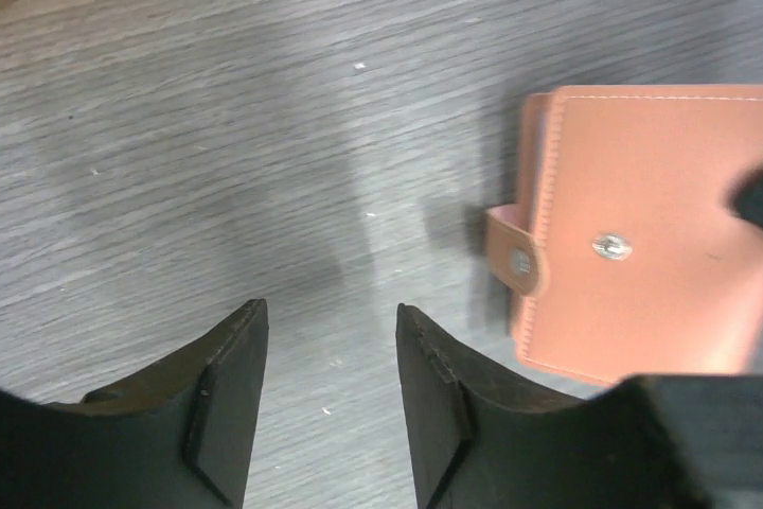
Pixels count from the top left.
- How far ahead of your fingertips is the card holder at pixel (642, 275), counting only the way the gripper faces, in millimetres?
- Around 9 millimetres
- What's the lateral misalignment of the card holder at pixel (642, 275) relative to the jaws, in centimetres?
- Right by 10.4 centimetres
